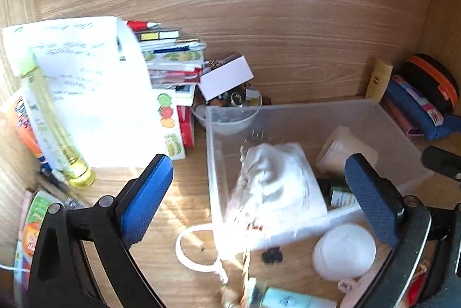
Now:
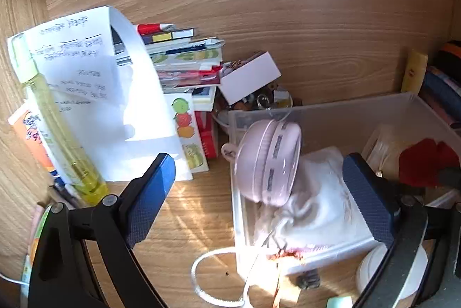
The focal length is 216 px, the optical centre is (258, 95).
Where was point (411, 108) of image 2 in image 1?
[370, 113]
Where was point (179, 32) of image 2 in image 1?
[165, 32]
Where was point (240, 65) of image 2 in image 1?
[217, 65]
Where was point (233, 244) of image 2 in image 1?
[209, 222]
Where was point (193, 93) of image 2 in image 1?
[176, 89]
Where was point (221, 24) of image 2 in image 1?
[203, 25]
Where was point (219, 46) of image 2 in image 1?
[201, 49]
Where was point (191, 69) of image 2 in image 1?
[177, 69]
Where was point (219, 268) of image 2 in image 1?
[196, 244]
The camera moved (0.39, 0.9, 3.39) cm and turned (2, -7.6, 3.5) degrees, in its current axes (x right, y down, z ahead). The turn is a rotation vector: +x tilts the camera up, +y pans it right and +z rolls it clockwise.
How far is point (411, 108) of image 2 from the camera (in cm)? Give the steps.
In image 1: (370, 113)
Lens distortion: too large to triangulate
Depth ≈ 25.0 cm
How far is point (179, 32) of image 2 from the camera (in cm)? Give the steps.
In image 1: (165, 32)
Lens distortion: too large to triangulate
Depth ≈ 22.8 cm
